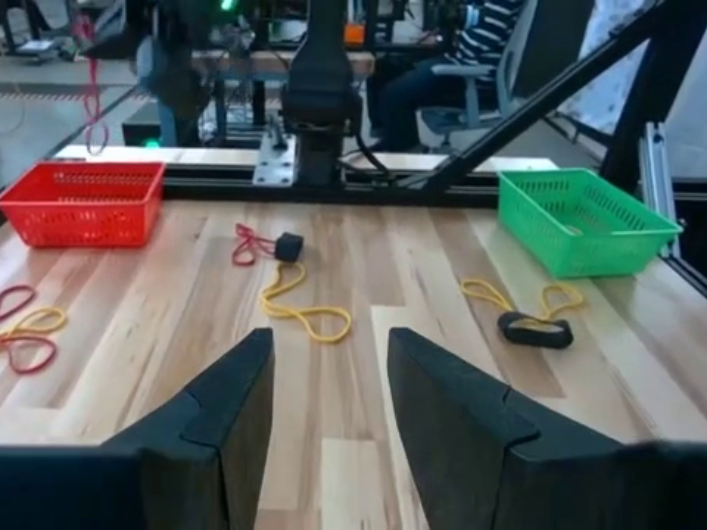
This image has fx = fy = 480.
Left or right: which lateral move takes the gripper away from the red basket at (92, 211)?
right
Moving the green basket at (600, 248) toward the red basket at (92, 211): is that a move to the left or to the right in this view?
left
